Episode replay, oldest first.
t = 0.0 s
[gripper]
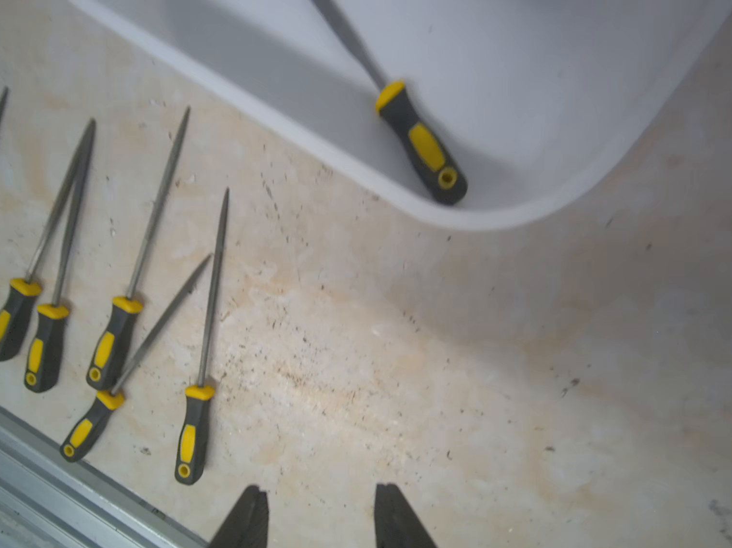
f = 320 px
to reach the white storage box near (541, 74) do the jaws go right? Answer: yes
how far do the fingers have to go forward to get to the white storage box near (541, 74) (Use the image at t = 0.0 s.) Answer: Looks like 4.4 in.
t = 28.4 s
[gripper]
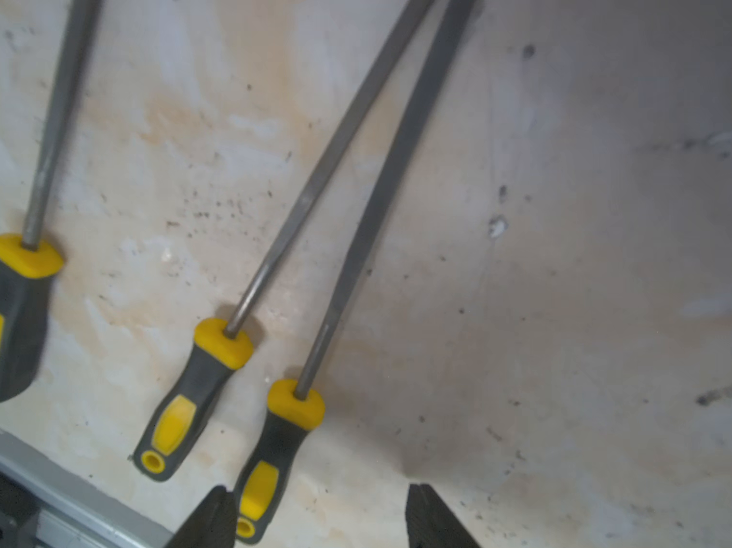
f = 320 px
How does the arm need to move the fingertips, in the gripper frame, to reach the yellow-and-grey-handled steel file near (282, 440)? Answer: Travel 0.5 in to the left, 0.4 in up and 0.2 in forward.
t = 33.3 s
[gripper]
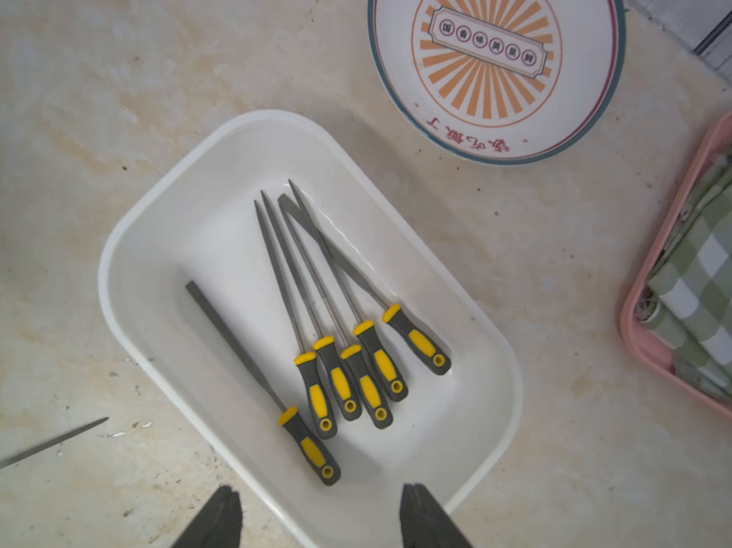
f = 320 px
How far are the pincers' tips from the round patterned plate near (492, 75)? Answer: I estimate 11.8 in.
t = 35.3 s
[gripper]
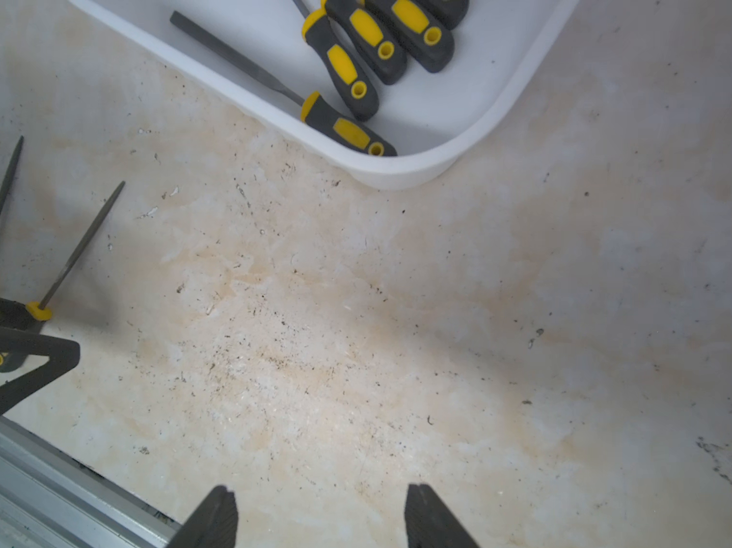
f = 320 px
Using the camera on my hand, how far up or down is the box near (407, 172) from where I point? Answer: Approximately 2.9 in up.
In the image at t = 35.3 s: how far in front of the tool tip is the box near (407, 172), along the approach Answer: Approximately 2.6 in.
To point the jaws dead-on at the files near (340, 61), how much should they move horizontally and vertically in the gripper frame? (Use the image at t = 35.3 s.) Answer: Move the gripper 0.3 in to the right and 4.6 in up.
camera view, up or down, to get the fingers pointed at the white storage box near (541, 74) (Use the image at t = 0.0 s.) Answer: Direction: up.
